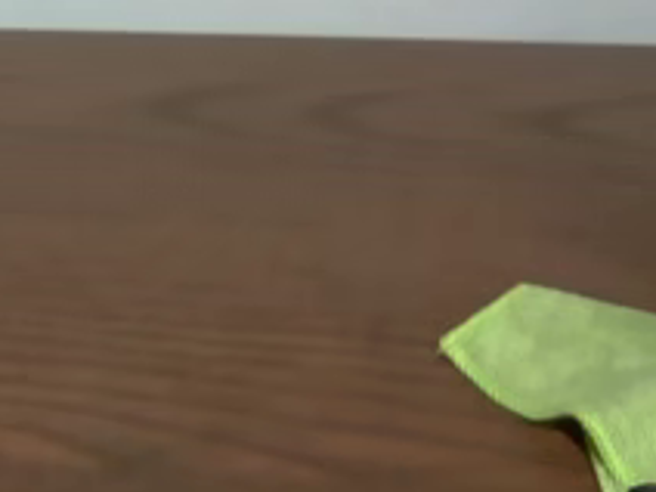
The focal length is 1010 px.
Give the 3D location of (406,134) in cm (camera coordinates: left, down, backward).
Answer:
(-3.8, -5.7, -52.7)

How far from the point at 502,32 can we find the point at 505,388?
0.343 meters

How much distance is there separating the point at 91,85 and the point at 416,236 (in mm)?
210

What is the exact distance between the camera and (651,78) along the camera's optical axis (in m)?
0.604

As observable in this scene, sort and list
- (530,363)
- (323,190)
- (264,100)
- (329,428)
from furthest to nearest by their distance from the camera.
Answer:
(264,100) > (323,190) > (530,363) > (329,428)

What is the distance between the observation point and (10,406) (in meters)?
0.337

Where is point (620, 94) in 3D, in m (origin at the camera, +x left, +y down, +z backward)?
(-0.156, -0.084, -0.585)

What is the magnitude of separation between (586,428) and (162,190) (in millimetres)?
209

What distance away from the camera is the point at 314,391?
1.186 feet

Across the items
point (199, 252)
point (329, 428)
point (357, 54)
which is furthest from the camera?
point (357, 54)

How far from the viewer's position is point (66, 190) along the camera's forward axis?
1.486ft

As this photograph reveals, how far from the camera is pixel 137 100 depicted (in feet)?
1.751

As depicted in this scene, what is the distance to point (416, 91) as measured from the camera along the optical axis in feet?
1.870

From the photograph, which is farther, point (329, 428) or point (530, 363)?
point (530, 363)

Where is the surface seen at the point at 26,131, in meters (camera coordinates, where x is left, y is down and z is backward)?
(0.154, -0.058, -0.494)

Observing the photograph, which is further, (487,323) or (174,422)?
(487,323)

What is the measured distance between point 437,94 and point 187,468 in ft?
1.004

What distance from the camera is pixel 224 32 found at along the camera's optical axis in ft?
2.102

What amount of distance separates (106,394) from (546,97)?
1.071 feet

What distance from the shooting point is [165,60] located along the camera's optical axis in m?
0.578

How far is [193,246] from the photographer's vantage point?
42.7 centimetres

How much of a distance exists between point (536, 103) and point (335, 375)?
0.256m

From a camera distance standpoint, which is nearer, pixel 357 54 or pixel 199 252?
pixel 199 252
